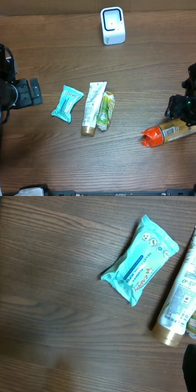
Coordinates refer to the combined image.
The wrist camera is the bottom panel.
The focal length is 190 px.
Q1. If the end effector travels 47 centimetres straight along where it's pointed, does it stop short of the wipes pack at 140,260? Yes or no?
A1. No

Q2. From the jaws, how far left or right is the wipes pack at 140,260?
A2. Right 3.7 inches

